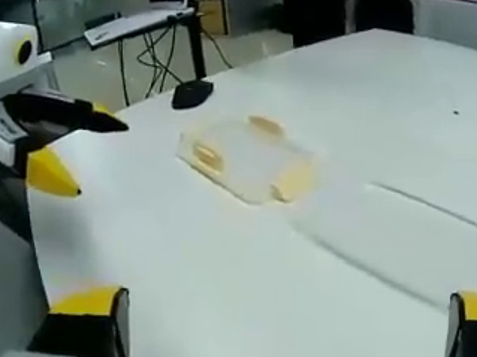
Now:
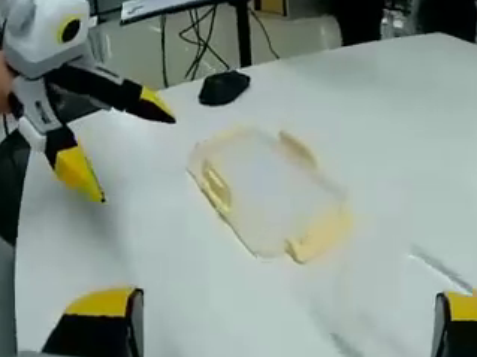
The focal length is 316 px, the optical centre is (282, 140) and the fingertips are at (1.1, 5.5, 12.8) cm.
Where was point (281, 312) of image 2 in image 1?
[278, 238]
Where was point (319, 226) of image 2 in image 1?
[295, 177]
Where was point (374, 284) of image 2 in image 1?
[348, 209]
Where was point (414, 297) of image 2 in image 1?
[385, 215]
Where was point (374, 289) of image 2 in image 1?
[348, 212]
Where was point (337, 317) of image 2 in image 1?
[323, 234]
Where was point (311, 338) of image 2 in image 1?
[303, 250]
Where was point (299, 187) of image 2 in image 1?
[273, 153]
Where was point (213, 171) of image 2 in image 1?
[203, 147]
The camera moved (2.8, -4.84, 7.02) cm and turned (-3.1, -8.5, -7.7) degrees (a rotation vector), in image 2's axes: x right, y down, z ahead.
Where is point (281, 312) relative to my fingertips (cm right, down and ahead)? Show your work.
Match in image 1: (278, 238)
Lens distortion: too large to triangulate
Depth: about 20.0 cm
Right of the camera: about 0.0 cm
Down from the camera: about 12.2 cm
Offset = (right, down, depth) - fingertips = (0.0, 12.2, 20.0) - (1.1, 5.5, 12.8) = (-1.1, 6.7, 7.2) cm
Is that point where the fingertips would close? no
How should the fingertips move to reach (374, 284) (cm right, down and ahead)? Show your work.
Match in image 1: (348, 209)
Lens distortion: too large to triangulate
Depth: about 21.5 cm
Right of the camera: about 7.0 cm
Down from the camera: about 11.0 cm
Offset = (right, down, depth) - fingertips = (7.0, 11.0, 21.5) - (1.1, 5.5, 12.8) = (5.9, 5.5, 8.7) cm
Is that point where the fingertips would close? no
